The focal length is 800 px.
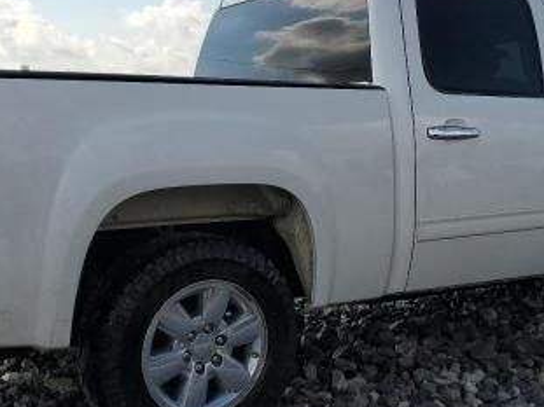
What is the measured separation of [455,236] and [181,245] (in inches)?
49.8

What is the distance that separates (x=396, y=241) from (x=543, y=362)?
130cm

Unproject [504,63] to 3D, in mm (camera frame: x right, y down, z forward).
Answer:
(1102, -663, 3754)

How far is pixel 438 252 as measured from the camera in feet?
11.3

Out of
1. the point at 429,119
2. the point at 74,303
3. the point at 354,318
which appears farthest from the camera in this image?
the point at 354,318

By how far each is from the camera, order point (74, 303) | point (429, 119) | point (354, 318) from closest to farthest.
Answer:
point (74, 303)
point (429, 119)
point (354, 318)

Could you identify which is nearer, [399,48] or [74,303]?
[74,303]

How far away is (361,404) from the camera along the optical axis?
3507 mm

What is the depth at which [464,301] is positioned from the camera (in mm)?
4971

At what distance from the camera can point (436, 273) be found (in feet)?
11.5

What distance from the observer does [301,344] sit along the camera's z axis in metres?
4.28

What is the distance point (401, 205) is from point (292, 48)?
38.8 inches

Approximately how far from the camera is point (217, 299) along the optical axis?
9.79ft

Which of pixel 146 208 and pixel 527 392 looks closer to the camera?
pixel 146 208

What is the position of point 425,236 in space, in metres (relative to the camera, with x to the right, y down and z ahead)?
(0.66, 0.14, 3.38)

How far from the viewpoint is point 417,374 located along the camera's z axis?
12.6 feet

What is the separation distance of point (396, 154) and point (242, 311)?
2.92ft

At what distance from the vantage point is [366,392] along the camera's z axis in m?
3.64

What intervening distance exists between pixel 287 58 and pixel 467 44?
834 millimetres

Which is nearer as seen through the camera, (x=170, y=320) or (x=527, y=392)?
(x=170, y=320)

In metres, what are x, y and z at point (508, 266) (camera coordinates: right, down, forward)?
(1.12, 0.30, 3.74)

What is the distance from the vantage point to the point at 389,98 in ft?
10.7

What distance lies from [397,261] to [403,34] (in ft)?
3.17
